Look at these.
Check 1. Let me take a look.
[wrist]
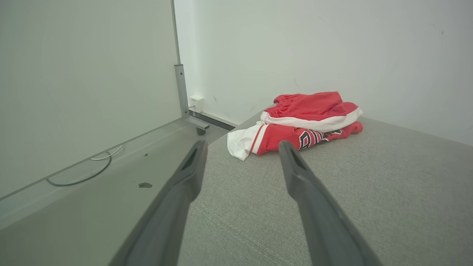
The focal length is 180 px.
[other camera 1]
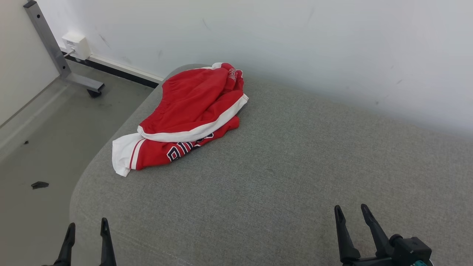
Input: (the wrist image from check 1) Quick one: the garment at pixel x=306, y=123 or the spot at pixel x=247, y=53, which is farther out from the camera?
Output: The spot at pixel x=247, y=53.
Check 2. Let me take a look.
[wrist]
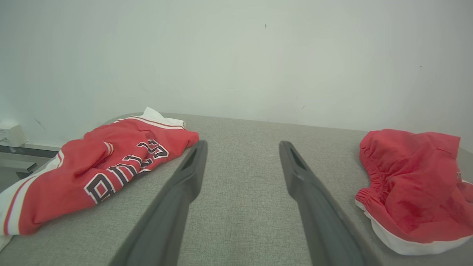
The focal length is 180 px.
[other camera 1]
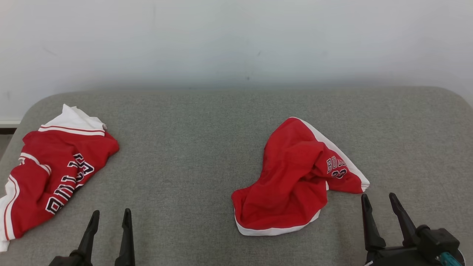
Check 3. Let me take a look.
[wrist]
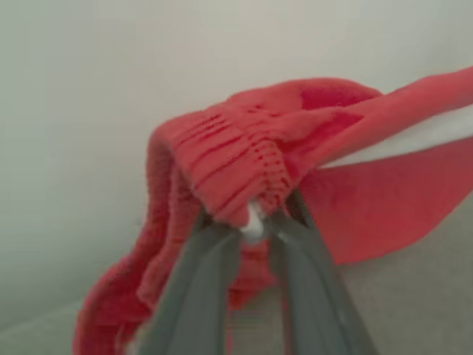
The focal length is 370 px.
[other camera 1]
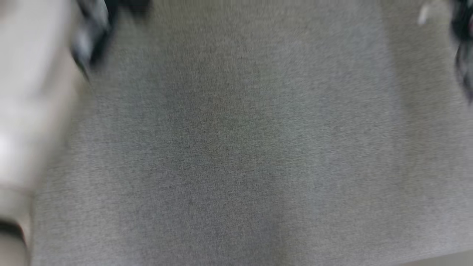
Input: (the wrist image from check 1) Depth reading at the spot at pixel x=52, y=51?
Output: Around 21 in.
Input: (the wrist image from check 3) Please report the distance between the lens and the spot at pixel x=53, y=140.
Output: Around 11 in.
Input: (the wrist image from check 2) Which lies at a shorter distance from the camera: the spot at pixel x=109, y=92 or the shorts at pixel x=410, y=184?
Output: The shorts at pixel x=410, y=184.
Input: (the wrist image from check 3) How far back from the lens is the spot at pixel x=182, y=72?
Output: Around 12 in.
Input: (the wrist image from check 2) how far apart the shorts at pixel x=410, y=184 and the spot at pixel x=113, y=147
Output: Around 17 in.
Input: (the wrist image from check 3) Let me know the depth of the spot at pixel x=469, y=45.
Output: Around 21 in.
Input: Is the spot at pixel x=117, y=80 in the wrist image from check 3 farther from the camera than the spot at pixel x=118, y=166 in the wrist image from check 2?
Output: Yes.
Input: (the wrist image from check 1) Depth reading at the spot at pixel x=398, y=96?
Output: Around 22 in.
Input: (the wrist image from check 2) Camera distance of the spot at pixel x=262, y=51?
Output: Around 22 in.
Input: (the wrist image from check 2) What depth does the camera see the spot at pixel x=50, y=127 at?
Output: Around 27 in.
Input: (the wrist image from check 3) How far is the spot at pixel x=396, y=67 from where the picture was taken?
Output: Around 18 in.
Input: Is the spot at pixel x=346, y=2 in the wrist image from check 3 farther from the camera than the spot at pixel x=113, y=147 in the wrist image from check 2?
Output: Yes.
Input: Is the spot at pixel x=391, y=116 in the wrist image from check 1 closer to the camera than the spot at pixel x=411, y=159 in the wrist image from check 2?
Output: No.
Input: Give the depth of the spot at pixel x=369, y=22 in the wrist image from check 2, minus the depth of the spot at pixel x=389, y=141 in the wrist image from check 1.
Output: 7 in.
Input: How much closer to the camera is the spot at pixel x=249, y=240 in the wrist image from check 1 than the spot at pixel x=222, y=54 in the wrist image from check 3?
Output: 4 in.
